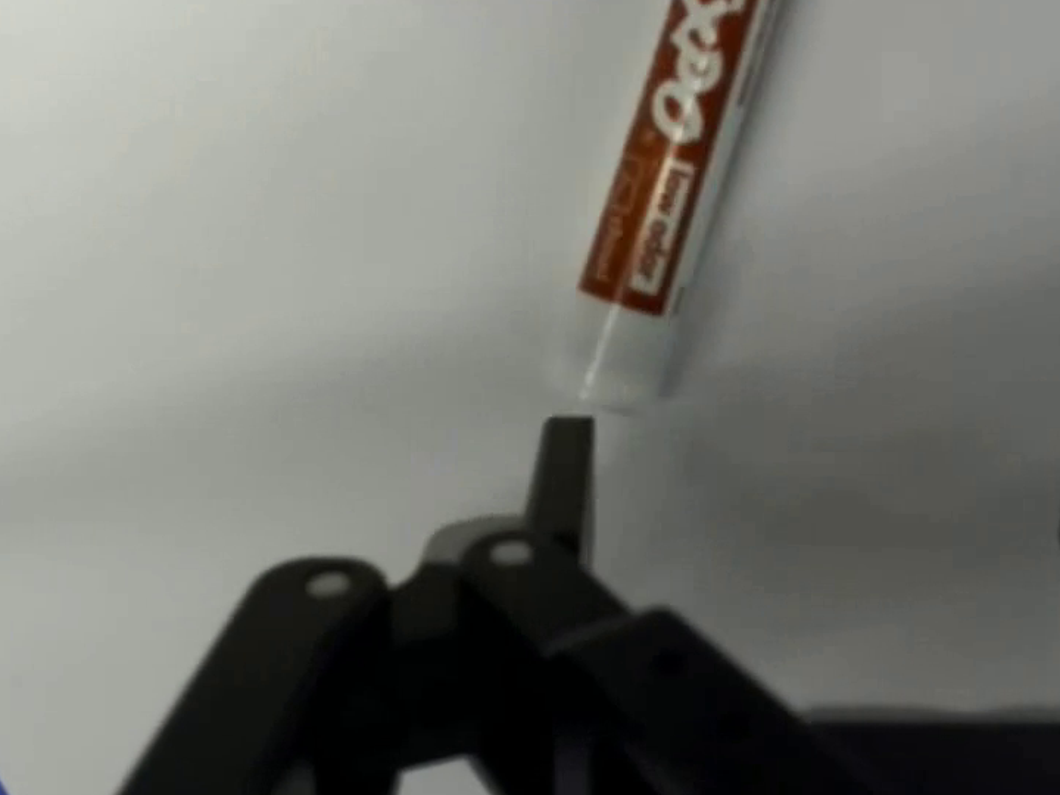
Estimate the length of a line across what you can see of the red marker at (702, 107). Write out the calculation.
Physical size: about 1.8 cm
Edges: (639, 87), (745, 121)
Size in pixels = sqrt((745 - 639)^2 + (121 - 87)^2) = 111 px
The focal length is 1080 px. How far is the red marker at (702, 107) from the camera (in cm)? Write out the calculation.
Depth = focal length * physical size / size in pixels = 1080 * 1.8 / 111 = 17.5 cm
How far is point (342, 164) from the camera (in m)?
0.178
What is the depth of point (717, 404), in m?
0.197
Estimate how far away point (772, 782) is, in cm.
7.8
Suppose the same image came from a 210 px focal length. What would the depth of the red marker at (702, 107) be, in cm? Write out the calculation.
Depth = focal length * physical size / size in pixels = 210 * 1.8 / 111 = 3.4 cm
